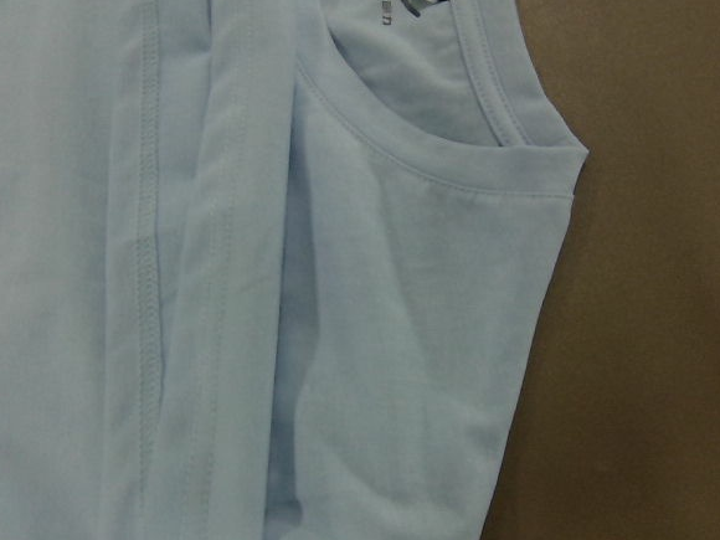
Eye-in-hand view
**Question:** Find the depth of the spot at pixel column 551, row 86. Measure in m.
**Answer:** 0.218 m

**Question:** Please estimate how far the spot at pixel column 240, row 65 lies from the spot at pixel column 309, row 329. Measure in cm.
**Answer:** 11.2 cm

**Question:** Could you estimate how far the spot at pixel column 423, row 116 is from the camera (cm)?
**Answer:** 21.9 cm

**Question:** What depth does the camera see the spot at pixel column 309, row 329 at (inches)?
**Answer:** 7.9 in

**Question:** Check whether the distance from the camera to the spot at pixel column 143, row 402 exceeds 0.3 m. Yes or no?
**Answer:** no

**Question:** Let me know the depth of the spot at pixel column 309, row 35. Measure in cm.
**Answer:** 23.3 cm

